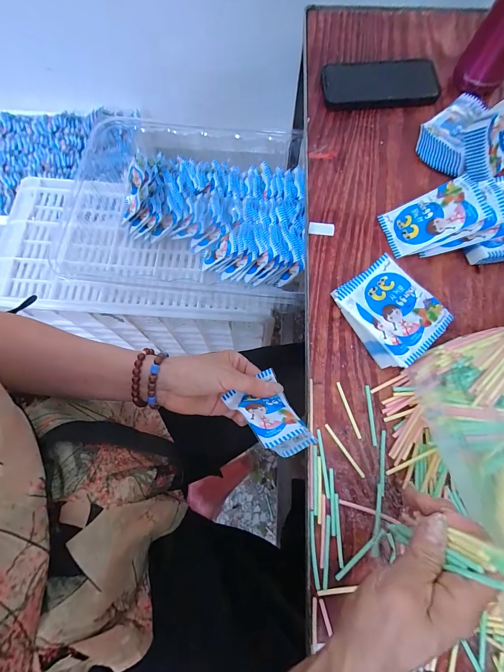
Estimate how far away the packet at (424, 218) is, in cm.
37.1
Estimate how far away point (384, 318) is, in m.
0.331
